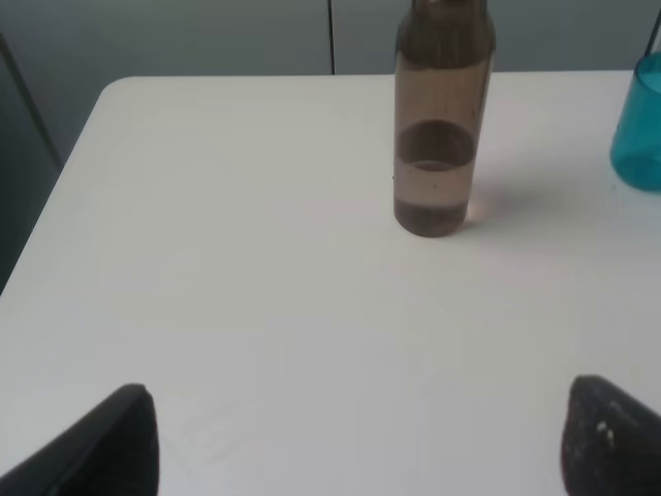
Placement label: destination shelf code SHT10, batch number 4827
what depth is the bottle at pixel 436,135 at
=> 44.0 centimeters
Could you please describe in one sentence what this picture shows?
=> A translucent brown bottle stands on a white tabletop with a teal cup partly visible at the right edge, a grey surface behind, and dark gripper fingers in the lower corners.
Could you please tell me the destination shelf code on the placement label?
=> The destination shelf code is SHT10.
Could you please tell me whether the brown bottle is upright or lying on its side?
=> The brown bottle is upright.
Quick one: the point at 380,463 or the point at 308,304, which is farther out from the camera?
=> the point at 308,304
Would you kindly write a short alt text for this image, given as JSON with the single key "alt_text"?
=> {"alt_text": "A brown translucent bottle and a partly visible teal cup on a white table, seen between two dark gripper fingers"}
